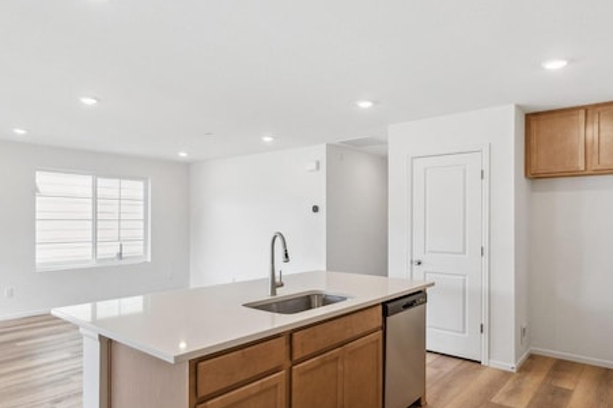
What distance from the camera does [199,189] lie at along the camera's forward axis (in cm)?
727

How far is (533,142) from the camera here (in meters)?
3.90

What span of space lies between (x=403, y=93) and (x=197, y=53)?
5.44 feet

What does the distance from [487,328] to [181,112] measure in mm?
3458

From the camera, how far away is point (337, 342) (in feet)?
7.12

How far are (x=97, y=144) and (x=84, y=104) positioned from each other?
2.19 meters

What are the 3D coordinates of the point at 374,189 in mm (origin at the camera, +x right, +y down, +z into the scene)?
(1036, -214, 6416)

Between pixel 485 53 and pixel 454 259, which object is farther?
pixel 454 259

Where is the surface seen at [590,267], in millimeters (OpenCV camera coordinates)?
(2586, 581, 3865)

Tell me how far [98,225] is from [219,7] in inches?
208

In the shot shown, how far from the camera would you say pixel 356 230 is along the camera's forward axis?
19.7 feet

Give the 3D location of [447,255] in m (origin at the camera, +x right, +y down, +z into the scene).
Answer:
(1.36, 0.49, 4.04)

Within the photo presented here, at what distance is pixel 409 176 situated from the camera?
4271 mm

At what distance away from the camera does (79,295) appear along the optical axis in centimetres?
599

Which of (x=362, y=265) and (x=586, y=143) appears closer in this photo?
(x=586, y=143)

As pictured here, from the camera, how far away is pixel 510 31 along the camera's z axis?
229cm

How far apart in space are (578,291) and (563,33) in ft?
8.62

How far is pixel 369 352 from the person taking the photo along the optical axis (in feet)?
7.91

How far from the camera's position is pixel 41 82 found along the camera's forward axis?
9.97 ft

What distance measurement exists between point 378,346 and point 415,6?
187cm

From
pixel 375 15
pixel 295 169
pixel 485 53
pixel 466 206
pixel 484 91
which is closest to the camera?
pixel 375 15

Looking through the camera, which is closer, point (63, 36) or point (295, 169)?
point (63, 36)

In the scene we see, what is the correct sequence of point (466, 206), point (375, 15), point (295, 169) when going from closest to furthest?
point (375, 15) → point (466, 206) → point (295, 169)
